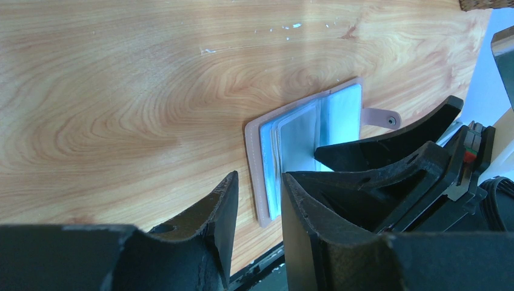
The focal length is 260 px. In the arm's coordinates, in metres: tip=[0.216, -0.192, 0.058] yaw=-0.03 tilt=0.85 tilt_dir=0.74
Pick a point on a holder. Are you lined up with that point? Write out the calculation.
Holder: pixel (303, 136)
Where the gripper would land if lowered vertically: (213, 153)
Error right in the picture: about 0.086 m
Error up in the picture: about -0.001 m
Picture right, in the arm's axes = (cos(yaw), sin(yaw)) = (cos(-0.03), sin(-0.03)) = (1.000, -0.030)
Picture up, in the arm's axes = (-sin(yaw), cos(yaw)) = (0.030, 1.000)
Move = error right * picture right + error up * picture up = 0.086 * (1.000, -0.030) + (-0.001) * (0.030, 1.000) = (0.086, -0.004) m
New position = tip + move = (0.216, -0.192) + (0.086, -0.004) = (0.302, -0.196) m
Distance to move = sqrt(0.086^2 + (-0.004)^2) = 0.086 m
Lined up (within 0.02 m)? 0.086 >= 0.02, so no
